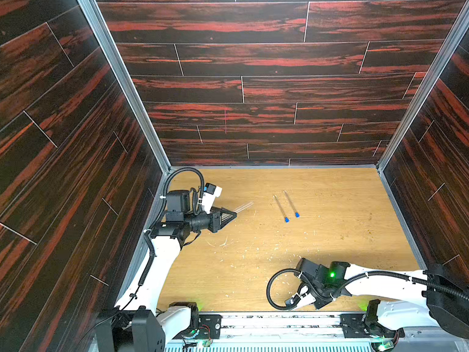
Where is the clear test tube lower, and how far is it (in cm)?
(274, 196), 108.2 cm
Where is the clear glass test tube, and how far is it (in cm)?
(285, 192), 110.1 cm
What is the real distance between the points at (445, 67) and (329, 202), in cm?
67.6
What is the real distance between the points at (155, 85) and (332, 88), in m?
0.709
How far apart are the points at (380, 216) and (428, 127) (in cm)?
41.0
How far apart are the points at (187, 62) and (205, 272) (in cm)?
79.7
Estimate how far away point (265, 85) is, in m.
0.888
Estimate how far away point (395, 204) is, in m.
1.117
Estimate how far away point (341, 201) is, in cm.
109.5
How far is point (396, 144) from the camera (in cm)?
110.7
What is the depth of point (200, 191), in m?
0.675
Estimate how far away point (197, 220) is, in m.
0.662
